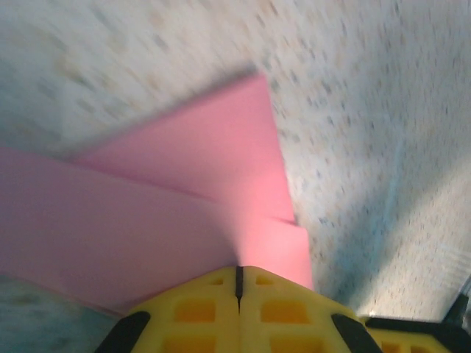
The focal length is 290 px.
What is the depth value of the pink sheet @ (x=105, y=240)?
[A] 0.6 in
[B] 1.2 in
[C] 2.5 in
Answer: [C] 2.5 in
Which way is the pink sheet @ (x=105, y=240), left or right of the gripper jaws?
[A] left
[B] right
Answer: [A] left
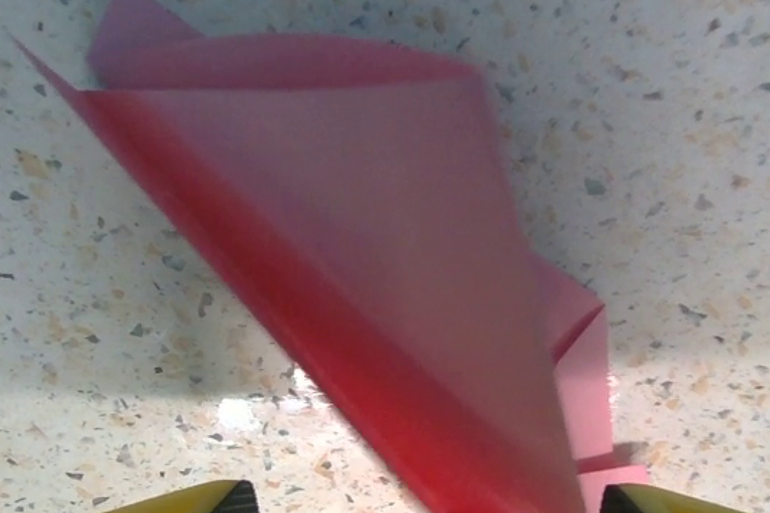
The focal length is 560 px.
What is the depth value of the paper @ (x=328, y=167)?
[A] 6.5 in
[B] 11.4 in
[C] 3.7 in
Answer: [C] 3.7 in
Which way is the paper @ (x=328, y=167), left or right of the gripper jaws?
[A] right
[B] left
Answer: [B] left
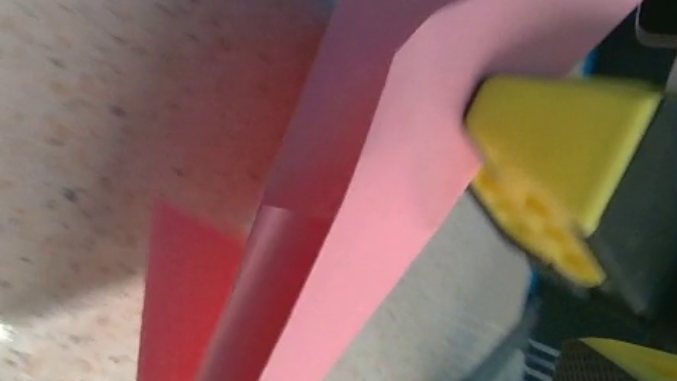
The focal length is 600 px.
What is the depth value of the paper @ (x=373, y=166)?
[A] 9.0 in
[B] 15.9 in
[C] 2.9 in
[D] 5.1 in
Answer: [D] 5.1 in
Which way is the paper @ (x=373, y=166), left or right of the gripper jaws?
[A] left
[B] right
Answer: [B] right
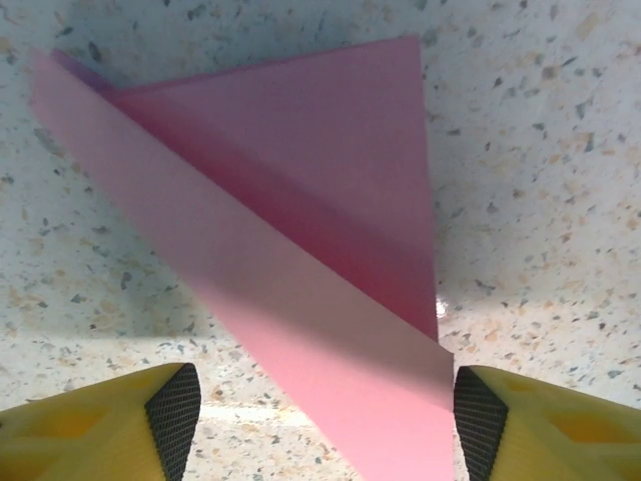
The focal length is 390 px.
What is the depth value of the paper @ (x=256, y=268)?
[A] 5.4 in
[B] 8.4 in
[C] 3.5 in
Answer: [C] 3.5 in
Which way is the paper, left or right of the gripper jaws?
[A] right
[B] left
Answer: [B] left
